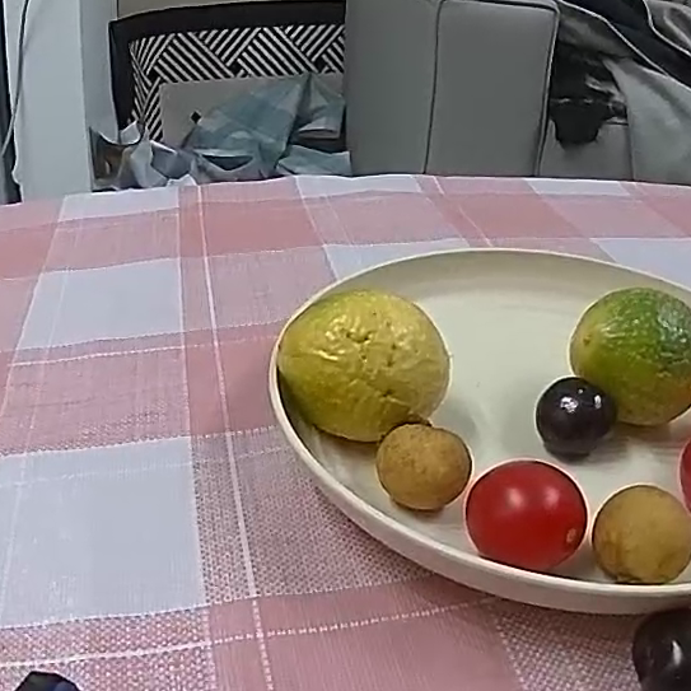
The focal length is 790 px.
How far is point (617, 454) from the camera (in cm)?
25.6
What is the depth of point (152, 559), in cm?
20.9
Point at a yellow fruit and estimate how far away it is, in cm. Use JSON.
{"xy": [359, 359], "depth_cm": 22.2}
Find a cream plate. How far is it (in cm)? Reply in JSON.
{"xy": [508, 308], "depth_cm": 32.6}
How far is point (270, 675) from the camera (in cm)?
18.2
